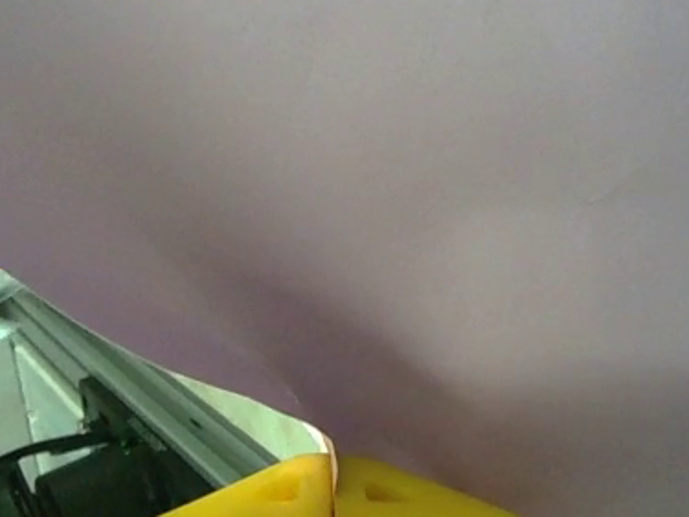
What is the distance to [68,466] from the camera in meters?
0.427

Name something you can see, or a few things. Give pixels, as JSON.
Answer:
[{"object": "paper", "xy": [471, 46]}]

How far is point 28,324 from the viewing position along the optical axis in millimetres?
629

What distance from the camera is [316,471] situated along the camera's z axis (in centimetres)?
8.6

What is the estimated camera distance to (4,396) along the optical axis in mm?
709

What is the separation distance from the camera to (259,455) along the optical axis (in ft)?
1.132

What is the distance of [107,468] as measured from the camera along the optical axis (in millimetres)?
429

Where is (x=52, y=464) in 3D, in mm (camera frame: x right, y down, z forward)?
(-197, 138, 486)

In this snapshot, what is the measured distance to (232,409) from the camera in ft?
1.169

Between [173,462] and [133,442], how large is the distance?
0.038 meters

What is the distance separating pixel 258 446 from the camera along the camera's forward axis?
0.342 meters

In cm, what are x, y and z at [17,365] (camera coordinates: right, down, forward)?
(-31.7, 10.3, 69.6)
